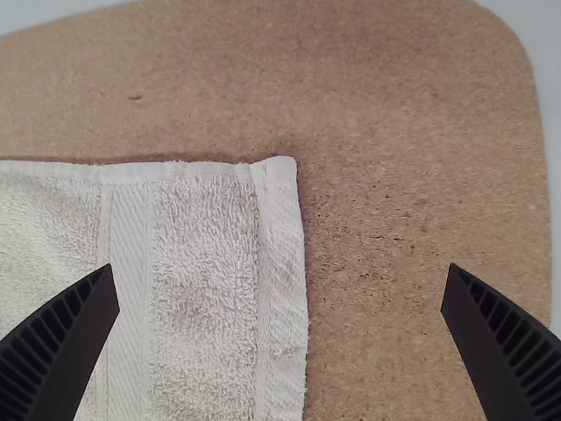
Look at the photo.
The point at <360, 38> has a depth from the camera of 7.8 inches.
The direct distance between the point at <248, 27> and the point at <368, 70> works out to 2.3 inches.
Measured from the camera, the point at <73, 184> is 8.0 inches away.
